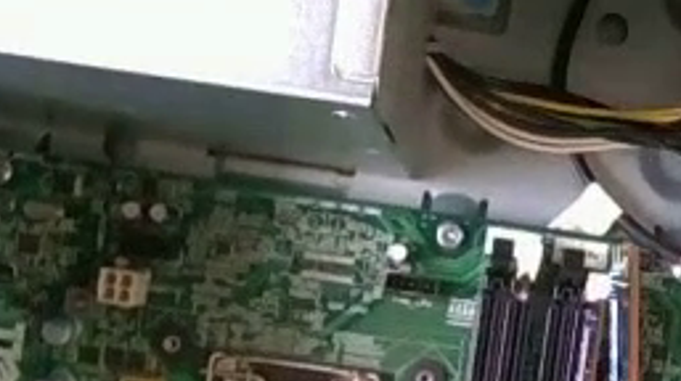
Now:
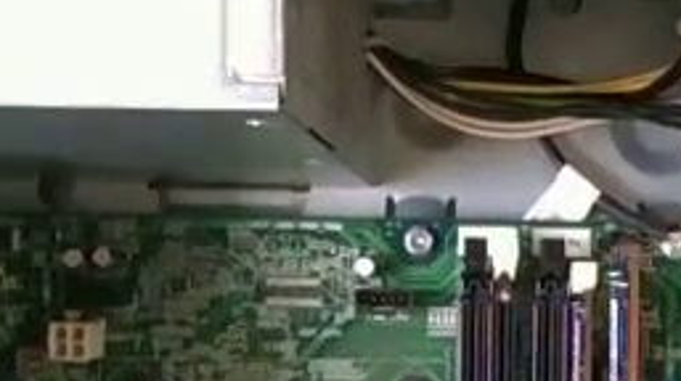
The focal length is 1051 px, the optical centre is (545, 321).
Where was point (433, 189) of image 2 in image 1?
[467, 188]
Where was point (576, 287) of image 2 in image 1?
[590, 296]
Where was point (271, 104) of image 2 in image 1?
[364, 100]
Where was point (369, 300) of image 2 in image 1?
[398, 284]
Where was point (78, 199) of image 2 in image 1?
[139, 157]
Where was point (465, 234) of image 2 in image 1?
[493, 234]
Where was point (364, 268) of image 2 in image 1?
[397, 254]
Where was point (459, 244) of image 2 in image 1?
[487, 243]
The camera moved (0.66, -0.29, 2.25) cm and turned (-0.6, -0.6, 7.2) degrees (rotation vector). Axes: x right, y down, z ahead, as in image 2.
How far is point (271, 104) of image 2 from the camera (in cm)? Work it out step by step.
Same point in image 1: (364, 100)
Lens distortion: small
With the camera's turn undone = (364, 100) rotated by (0.6, 0.6, -7.2) degrees = (348, 113)
Shift in x = 348 - 271 = 77 px
Pixels from centre = 348 - 545 = -197 px
Depth = (focal length × move right - pixels from centre × move ahead) / shift = (1051 × 0.66 - (-197) × 2.25) / 77 = (693.66 - (-443.25)) / 77 = 1136.91 / 77 = 14.8 cm
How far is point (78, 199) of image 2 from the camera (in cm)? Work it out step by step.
Same point in image 1: (139, 157)
Lens distortion: small
With the camera's turn undone = (139, 157) rotated by (0.6, 0.6, -7.2) degrees = (133, 198)
Shift in x = 133 - 78 = 55 px
Pixels from centre = 133 - 545 = -412 px
Depth = (focal length × move right - pixels from centre × move ahead) / shift = (1051 × 0.66 - (-412) × 2.25) / 55 = (693.66 - (-927)) / 55 = 1620.66 / 55 = 29.5 cm
